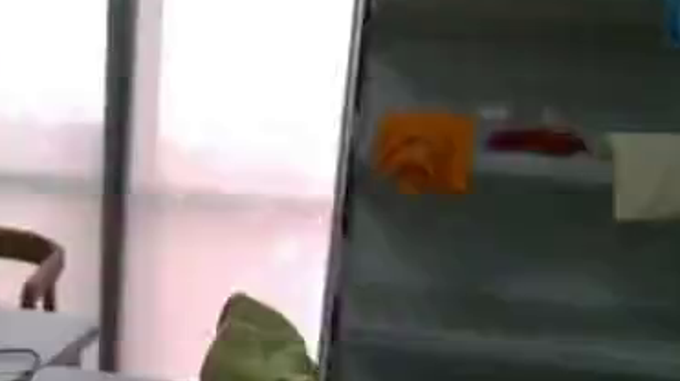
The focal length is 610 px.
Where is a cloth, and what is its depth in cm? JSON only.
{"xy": [669, 165], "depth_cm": 110.2}
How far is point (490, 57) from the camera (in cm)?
145.7
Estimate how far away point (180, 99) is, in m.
1.767
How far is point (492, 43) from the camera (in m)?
1.450
